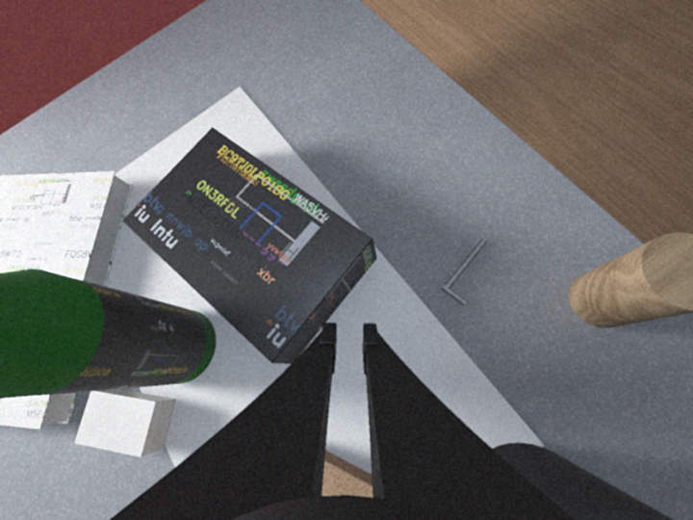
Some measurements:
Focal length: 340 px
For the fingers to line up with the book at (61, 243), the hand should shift 26 centimeters to the left.
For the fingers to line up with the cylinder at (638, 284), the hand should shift 15 centimeters to the right.
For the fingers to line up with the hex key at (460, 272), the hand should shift 9 centimeters to the right.
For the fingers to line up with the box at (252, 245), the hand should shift 7 centimeters to the left.
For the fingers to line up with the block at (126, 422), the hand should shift 16 centimeters to the left.
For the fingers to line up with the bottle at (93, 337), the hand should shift 13 centimeters to the left.
